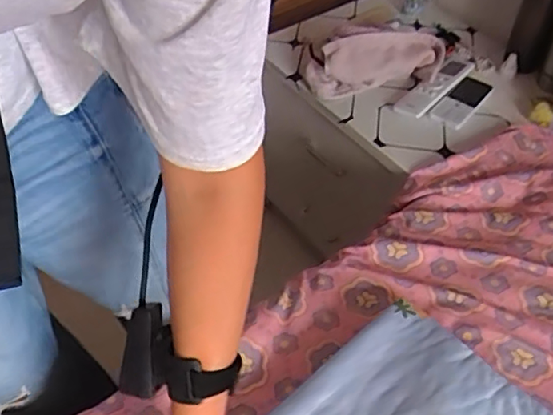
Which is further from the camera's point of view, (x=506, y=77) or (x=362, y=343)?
(x=506, y=77)

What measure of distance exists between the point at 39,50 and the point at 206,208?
0.183 metres

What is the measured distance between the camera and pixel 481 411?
567 mm

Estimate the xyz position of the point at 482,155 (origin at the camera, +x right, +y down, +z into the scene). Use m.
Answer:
(0.310, -0.078, 0.869)

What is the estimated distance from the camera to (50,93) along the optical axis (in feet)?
1.483

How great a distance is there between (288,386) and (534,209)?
41.7cm

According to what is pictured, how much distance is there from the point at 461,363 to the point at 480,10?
74.3cm

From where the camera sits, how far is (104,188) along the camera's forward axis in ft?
1.917

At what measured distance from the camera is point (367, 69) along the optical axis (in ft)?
3.211

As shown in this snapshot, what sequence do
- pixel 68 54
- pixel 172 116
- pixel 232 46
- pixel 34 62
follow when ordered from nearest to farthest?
1. pixel 232 46
2. pixel 172 116
3. pixel 34 62
4. pixel 68 54

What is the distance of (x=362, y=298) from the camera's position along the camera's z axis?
28.21 inches

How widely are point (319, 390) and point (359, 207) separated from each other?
1.729 ft

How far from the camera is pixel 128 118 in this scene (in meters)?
0.573

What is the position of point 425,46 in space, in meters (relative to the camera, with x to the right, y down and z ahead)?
(0.260, -0.281, 1.010)

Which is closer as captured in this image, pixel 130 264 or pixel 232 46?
pixel 232 46

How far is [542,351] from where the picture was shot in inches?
25.27

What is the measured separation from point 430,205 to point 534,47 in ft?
1.321

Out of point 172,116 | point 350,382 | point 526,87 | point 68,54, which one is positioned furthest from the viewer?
point 526,87

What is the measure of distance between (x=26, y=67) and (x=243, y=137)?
0.213 m

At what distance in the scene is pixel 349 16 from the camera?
1173mm

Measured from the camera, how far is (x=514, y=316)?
0.667 metres

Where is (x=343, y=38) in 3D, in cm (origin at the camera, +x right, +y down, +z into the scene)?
(11.3, -28.4, 97.5)

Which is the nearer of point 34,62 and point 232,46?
point 232,46
